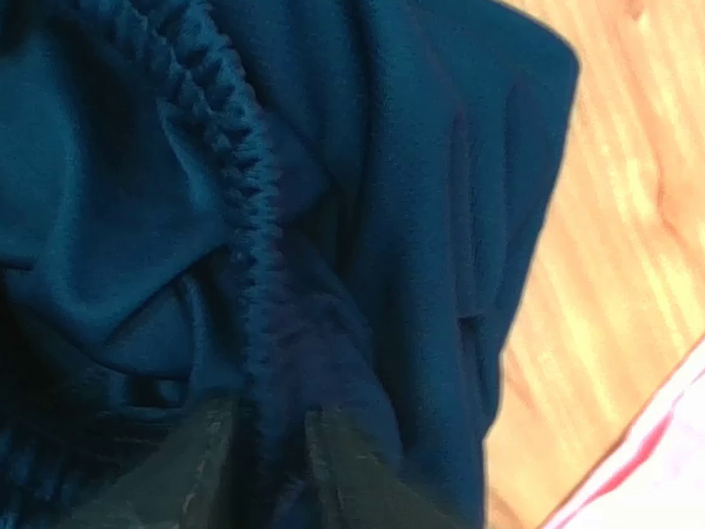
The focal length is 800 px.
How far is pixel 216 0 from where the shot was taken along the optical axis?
0.158 m

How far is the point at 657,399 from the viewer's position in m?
0.263

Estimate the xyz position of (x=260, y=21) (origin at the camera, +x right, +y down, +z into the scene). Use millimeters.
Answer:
(-19, -48, 161)

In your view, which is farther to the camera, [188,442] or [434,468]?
[434,468]

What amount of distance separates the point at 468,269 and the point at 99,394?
0.291 feet

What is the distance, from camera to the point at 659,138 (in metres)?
0.241

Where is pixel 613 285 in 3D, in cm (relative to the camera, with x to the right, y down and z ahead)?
(7.8, 0.7, 25.0)

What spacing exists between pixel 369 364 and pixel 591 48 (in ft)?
0.399

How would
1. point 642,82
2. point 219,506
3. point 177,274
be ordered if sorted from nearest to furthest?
point 219,506 < point 177,274 < point 642,82

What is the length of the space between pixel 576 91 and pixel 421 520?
162mm

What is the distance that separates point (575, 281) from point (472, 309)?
0.067 metres

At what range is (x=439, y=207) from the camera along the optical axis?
6.76 inches

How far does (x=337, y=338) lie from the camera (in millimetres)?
153

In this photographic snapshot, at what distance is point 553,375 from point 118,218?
149 mm

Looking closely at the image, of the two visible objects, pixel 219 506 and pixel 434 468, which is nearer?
pixel 219 506

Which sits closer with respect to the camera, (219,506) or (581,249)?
(219,506)

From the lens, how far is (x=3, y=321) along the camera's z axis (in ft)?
0.536

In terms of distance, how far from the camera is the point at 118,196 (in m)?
0.163

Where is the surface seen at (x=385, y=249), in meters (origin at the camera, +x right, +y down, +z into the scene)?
(0.007, -0.003, 0.171)

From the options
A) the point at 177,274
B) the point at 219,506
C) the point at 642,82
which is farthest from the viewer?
the point at 642,82

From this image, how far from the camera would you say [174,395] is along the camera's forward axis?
171 millimetres

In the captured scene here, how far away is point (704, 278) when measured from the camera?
0.257 meters
